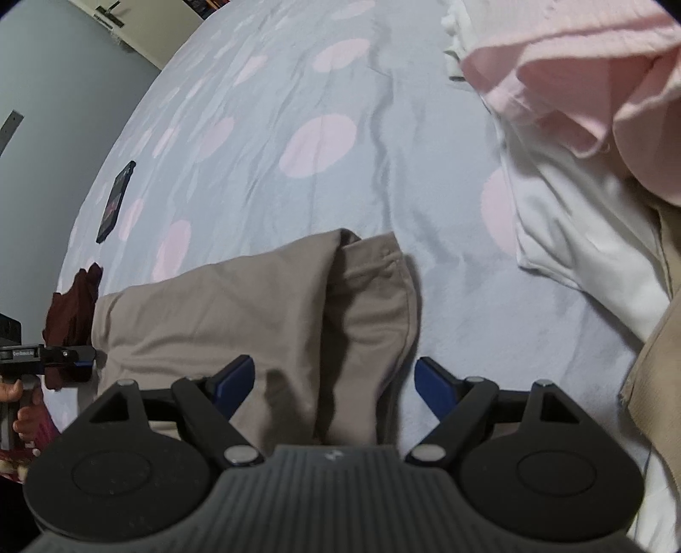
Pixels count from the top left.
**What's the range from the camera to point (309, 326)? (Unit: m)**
Somewhere near 0.163 metres.

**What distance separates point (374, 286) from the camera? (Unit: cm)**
Depth: 16.7 centimetres.

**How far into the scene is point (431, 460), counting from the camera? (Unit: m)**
It's about 0.053 metres away.

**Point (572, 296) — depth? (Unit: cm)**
Approximately 13.1 centimetres.

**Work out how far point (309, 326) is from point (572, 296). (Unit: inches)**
They're about 5.5 inches apart.

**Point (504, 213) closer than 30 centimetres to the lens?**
yes

